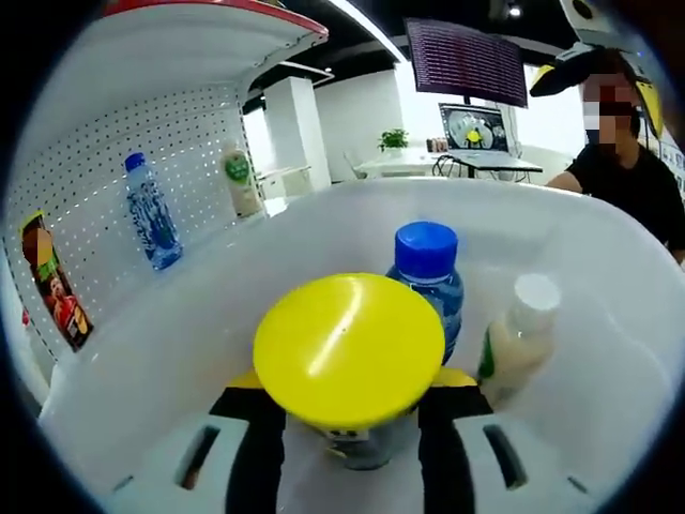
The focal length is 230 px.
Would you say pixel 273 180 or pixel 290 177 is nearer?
pixel 273 180

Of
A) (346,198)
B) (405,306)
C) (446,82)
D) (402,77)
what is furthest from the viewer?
(402,77)

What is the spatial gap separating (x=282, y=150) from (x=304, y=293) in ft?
14.68

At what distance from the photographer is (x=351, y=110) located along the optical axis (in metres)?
3.99

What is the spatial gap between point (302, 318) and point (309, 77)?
205.44 inches

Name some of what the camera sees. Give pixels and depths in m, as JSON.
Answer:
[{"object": "yellow lid", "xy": [350, 348], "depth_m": 0.069}]

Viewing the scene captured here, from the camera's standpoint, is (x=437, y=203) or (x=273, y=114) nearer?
(x=437, y=203)

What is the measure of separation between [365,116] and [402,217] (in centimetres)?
477.0

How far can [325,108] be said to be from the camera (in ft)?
13.57

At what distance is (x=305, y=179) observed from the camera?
12.811 feet

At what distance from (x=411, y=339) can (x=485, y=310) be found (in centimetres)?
17.0

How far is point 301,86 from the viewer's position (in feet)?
10.74

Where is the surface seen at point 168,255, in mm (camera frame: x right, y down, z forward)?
(-302, -9, 286)

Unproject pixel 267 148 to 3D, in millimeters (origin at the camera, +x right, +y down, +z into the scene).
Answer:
(-1743, -2348, 4084)

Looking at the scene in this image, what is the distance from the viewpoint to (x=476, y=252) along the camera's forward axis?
179mm

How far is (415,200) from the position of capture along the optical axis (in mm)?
185

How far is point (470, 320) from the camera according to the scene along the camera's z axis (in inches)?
8.17

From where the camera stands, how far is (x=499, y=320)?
0.14 m
